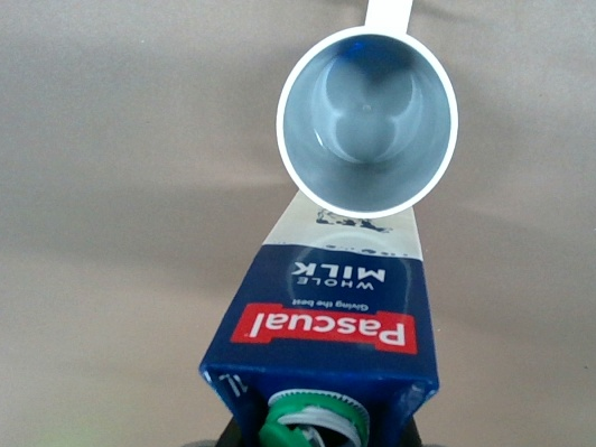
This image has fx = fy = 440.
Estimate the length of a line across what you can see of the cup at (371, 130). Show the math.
True size: about 8.1 cm
Endpoints: (326, 38), (408, 206)
Apparent size = sqrt((408 - 326)^2 + (206 - 38)^2) = 187 px
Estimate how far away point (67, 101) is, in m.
0.287
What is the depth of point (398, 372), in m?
0.121
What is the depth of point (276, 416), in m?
0.123
